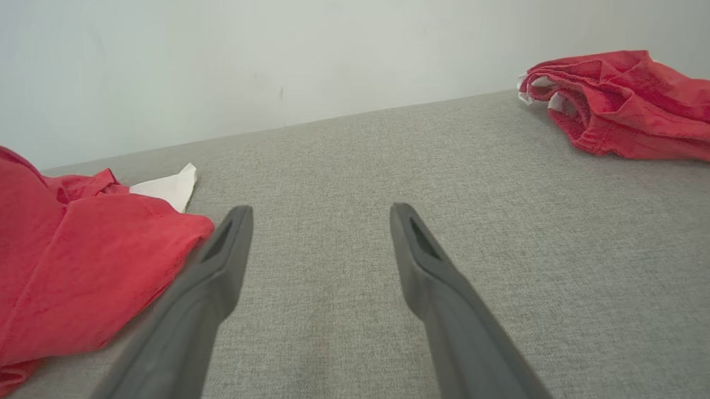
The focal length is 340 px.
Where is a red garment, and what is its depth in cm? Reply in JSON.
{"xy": [631, 109], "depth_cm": 21.6}
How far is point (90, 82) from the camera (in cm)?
57.2
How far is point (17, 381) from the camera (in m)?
0.182
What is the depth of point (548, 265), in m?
0.186
